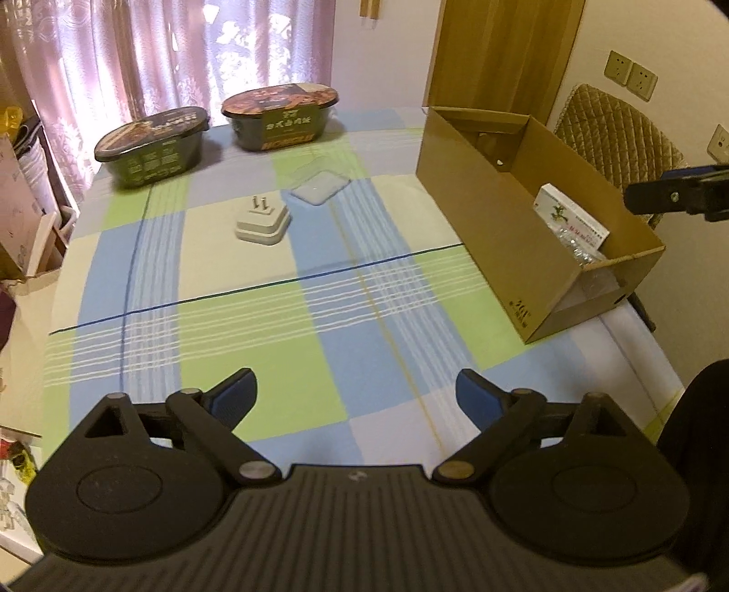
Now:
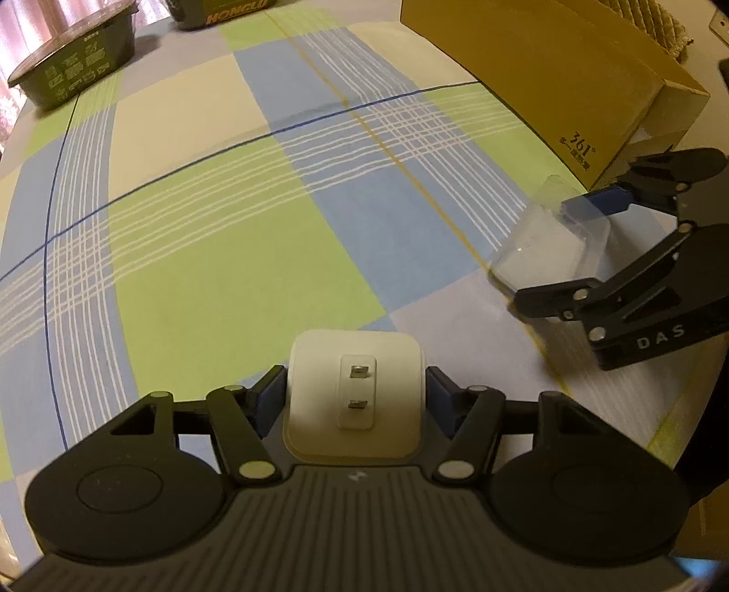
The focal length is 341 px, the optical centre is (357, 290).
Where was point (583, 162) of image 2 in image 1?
[522, 322]
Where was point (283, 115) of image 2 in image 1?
[308, 265]
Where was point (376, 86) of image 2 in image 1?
[379, 247]
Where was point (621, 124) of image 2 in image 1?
[550, 298]
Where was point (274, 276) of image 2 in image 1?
[284, 383]
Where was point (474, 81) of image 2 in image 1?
[459, 243]
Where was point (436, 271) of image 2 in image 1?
[385, 397]
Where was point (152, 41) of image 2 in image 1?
[216, 151]
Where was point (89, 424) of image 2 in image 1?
hidden
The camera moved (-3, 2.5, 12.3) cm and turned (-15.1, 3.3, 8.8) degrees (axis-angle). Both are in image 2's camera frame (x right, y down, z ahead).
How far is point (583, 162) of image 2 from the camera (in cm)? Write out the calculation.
In image 1: (522, 322)
Lens distortion: too large to triangulate
Depth by eye ~ 22.6 cm
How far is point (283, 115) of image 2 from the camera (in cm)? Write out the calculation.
In image 1: (308, 265)
Lens distortion: too large to triangulate
Depth by eye ~ 25.1 cm
